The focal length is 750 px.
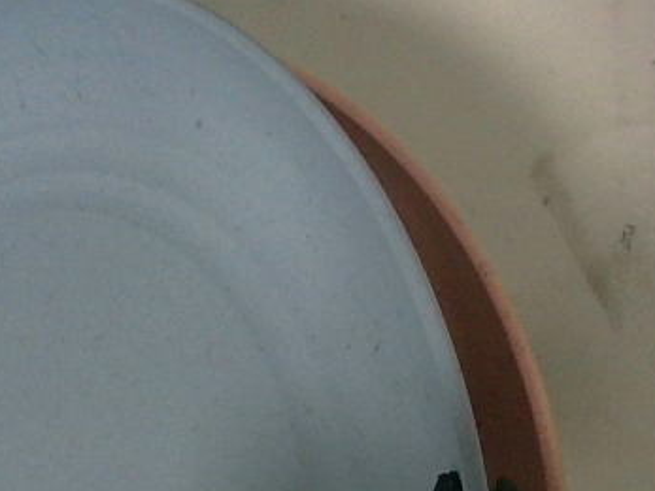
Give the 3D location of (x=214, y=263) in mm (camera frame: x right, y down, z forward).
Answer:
(-21, 4, 141)

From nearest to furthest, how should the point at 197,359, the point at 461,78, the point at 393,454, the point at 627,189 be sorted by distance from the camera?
the point at 393,454 < the point at 197,359 < the point at 627,189 < the point at 461,78

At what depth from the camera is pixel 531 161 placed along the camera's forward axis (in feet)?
0.567

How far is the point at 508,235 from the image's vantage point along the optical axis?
0.170 metres

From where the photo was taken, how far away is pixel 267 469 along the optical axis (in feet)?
0.417

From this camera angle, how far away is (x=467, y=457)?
9.1cm

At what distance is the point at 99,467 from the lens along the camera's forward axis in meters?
0.139

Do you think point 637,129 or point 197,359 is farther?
point 637,129

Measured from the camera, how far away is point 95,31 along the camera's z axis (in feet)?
0.489

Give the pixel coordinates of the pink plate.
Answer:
[487, 335]

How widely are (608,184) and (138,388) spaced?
0.108 metres

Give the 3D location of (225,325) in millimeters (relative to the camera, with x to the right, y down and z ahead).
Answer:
(-18, 15, 137)

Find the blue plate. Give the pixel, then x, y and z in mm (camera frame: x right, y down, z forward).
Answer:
(100, 388), at (-43, 27, 144)

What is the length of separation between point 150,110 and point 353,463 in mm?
77

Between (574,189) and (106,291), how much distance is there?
4.03 inches

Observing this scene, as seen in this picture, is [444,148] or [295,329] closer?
[295,329]

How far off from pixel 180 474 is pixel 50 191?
67 millimetres

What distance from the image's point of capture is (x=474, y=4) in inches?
7.43

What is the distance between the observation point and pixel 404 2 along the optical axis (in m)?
0.196
